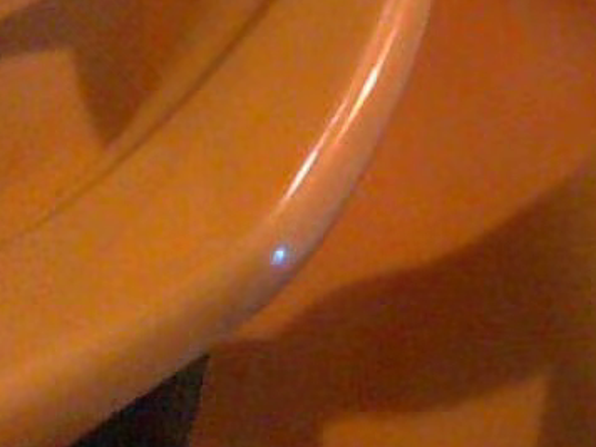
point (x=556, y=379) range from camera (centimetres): 9.9
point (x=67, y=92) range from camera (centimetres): 11.8
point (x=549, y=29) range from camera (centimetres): 11.4
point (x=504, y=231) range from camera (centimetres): 11.3
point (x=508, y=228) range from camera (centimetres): 11.3
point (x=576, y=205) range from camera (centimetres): 10.8
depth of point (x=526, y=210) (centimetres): 11.2
